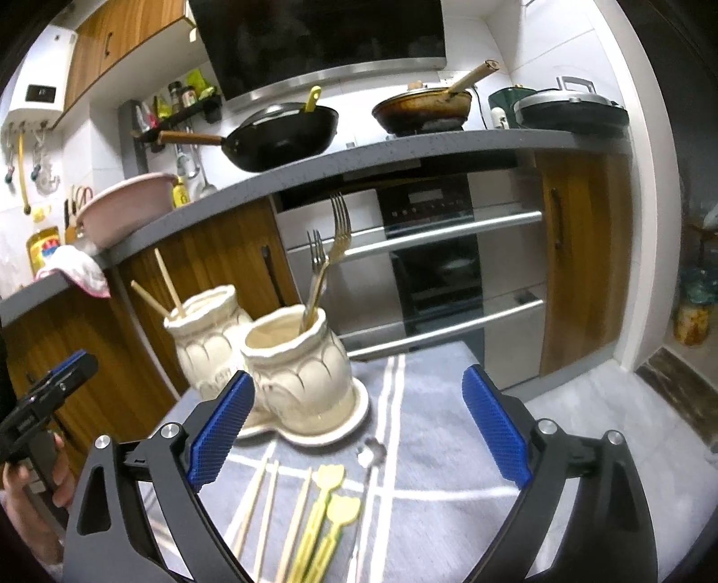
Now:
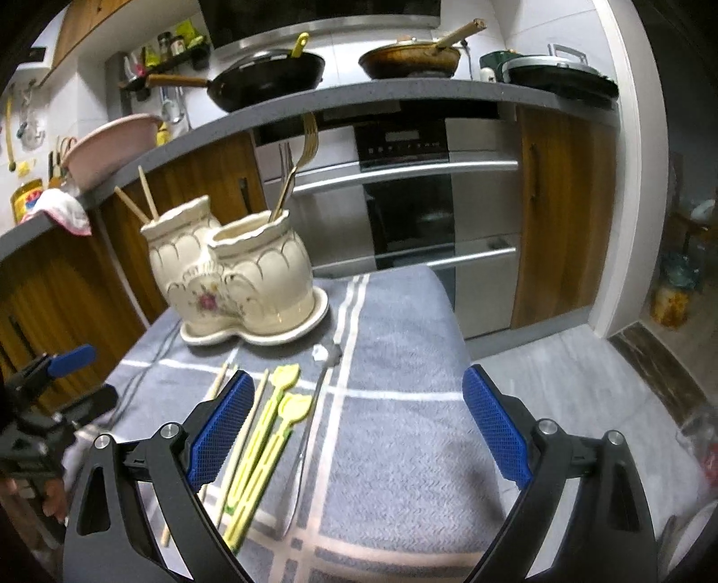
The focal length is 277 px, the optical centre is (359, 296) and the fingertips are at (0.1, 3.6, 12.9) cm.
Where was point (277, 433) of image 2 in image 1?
[328, 536]
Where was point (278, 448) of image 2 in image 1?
[331, 550]
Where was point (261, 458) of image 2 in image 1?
[314, 559]
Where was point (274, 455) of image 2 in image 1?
[327, 557]
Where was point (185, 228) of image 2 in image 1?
[213, 328]
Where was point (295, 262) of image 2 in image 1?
[336, 369]
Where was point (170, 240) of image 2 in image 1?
[198, 340]
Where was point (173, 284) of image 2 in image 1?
[205, 384]
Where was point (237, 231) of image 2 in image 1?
[269, 328]
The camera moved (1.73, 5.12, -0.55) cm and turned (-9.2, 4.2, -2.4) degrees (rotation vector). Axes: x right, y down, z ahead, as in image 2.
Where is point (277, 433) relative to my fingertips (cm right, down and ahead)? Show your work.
Same point in image 1: (328, 536)
Lens distortion: too large to triangulate
Depth: about 17.2 cm
Right of the camera: about -5.8 cm
Down from the camera: about 9.7 cm
From the fingertips = (right, down, depth) - fingertips = (-5.8, 9.7, 17.2) - (0.1, 3.6, 12.9) = (-5.9, 6.1, 4.3) cm
Between the fingers? no
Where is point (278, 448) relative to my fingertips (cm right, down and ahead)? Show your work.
Same point in image 1: (331, 550)
Lens distortion: too large to triangulate
Depth: about 16.0 cm
Right of the camera: about -5.5 cm
Down from the camera: about 10.2 cm
From the fingertips = (right, down, depth) - fingertips = (-5.5, 10.2, 16.0) - (0.1, 3.6, 12.9) = (-5.6, 6.6, 3.1) cm
Between the fingers? no
